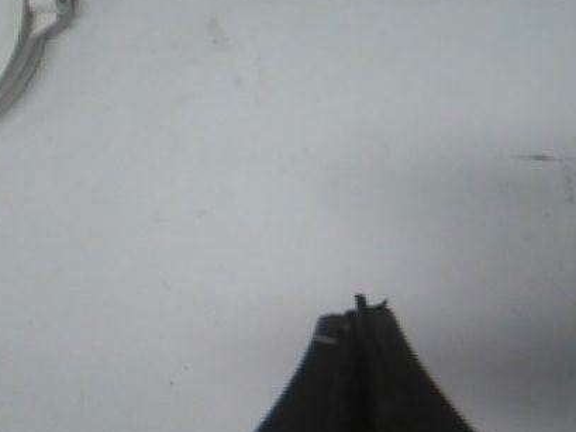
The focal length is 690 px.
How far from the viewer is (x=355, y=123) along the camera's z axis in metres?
0.295

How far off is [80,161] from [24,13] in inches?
2.58

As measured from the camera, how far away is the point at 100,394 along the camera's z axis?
1.041 feet

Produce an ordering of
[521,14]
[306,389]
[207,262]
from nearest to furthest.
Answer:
[306,389] → [521,14] → [207,262]

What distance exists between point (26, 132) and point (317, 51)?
13.4cm

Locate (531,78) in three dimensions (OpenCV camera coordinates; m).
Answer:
(0.102, -0.058, 0.281)

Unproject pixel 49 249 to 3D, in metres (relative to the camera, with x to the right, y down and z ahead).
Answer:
(-0.104, 0.014, 0.319)

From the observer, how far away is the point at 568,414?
284 mm

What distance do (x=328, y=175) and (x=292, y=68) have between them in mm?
49

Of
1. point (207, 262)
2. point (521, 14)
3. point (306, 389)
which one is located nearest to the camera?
point (306, 389)

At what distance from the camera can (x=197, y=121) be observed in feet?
1.004

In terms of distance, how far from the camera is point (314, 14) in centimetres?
29.6

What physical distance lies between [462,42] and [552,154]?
2.37 inches

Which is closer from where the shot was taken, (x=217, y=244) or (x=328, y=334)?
(x=328, y=334)

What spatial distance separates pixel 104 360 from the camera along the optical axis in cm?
31.7

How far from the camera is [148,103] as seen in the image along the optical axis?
30.9 centimetres

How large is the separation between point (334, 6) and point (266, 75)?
4.2cm

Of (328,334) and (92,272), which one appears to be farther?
(92,272)

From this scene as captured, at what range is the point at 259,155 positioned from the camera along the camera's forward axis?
0.302 metres

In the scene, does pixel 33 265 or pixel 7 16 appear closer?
pixel 7 16

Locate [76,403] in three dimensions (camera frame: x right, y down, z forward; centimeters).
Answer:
(-9.1, 8.1, 31.9)

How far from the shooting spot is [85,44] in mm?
313

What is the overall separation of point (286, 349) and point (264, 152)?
0.085 metres
